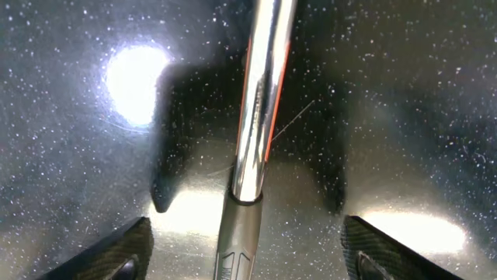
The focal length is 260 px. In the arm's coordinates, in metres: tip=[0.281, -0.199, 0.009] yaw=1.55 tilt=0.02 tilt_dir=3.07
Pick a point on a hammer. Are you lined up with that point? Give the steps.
Hammer: pixel (260, 93)
Going straight down, the gripper lands at: (247, 220)
Offset right in the image ≈ 0.003 m
Offset up in the image ≈ 0.052 m
Image right, in the arm's axes = (cos(yaw), sin(yaw)) = (cos(1.55), sin(1.55)) = (0.021, 1.000)
Image up, in the arm's axes = (-sin(yaw), cos(yaw)) = (-1.000, 0.021)
Move = offset right × image right + offset up × image up = 0.003 × (0.021, 1.000) + 0.052 × (-1.000, 0.021) = (-0.052, 0.004) m
Goal = tip + move = (0.281, -0.199) + (-0.052, 0.004) = (0.229, -0.195) m
Distance to move = √((-0.052)² + 0.004²) = 0.052 m
Lined up (within 0.02 m)? 0.052 ≥ 0.02, so no
